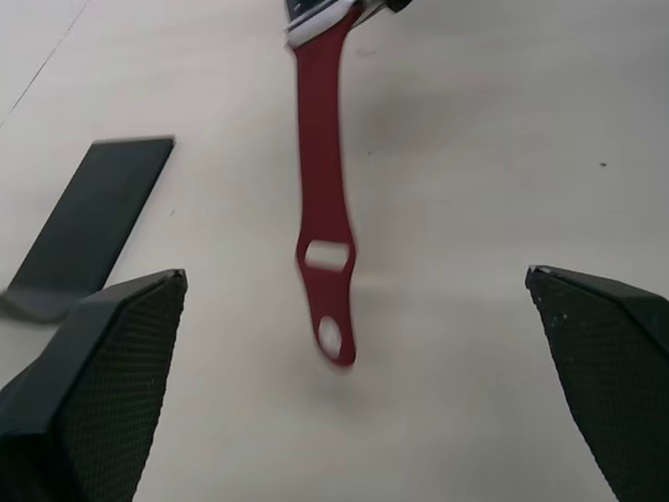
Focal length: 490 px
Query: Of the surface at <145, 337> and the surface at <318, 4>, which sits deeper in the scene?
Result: The surface at <318, 4>
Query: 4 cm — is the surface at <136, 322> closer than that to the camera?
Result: No
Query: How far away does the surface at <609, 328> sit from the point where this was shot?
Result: 7.8 cm
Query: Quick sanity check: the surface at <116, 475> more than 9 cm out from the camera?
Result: No
